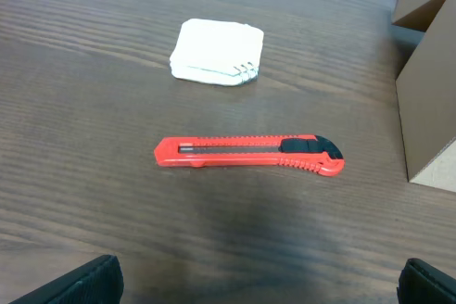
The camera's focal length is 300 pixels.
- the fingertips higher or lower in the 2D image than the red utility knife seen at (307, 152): lower
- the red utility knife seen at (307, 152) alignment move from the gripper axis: right: 3.8 centimetres, then down: 2.3 centimetres
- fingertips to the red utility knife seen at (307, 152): 15.7 centimetres
